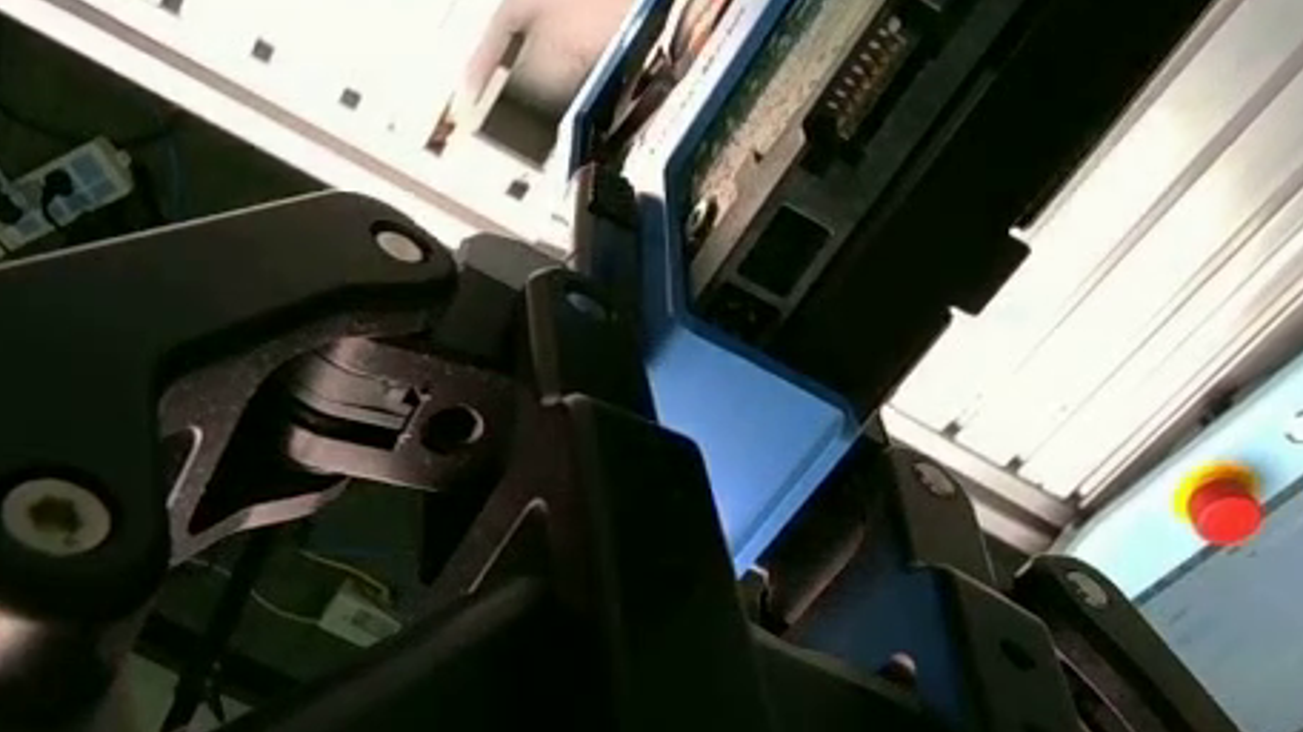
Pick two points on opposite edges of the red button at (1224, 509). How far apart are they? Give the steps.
Physical size ≈ 3.1 cm
Opposite edges: (1205, 481), (1245, 540)
Size in the image = √((1245 − 1205)² + (540 − 481)²) = 71 px
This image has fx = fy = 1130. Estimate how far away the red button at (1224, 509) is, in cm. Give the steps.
Distance from the camera = focal length × physical size ÷ size in the image = 1130 × 3.1 ÷ 71 = 49.3 cm
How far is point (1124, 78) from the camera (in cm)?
10.9
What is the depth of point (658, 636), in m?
0.08
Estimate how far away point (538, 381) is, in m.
0.10
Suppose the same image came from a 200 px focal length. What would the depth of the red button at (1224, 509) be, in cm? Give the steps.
Distance from the camera = focal length × physical size ÷ size in the image = 200 × 3.1 ÷ 71 = 8.7 cm
